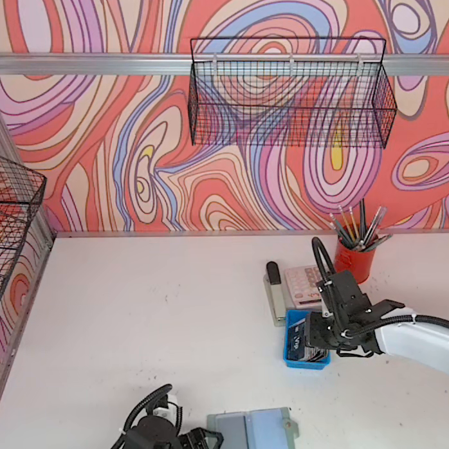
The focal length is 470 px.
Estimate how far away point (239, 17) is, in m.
0.89
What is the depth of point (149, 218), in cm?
125.1
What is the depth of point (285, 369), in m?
0.99
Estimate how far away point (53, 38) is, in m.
0.91
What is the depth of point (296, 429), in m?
0.89
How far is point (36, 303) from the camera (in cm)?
111.1
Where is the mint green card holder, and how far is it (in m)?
(256, 437), 0.885 m
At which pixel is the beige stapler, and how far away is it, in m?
(273, 271), 1.093 m
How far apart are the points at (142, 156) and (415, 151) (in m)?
0.64
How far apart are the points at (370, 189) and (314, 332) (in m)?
0.49
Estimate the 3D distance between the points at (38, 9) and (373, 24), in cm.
62.5
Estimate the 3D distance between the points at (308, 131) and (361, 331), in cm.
55.0
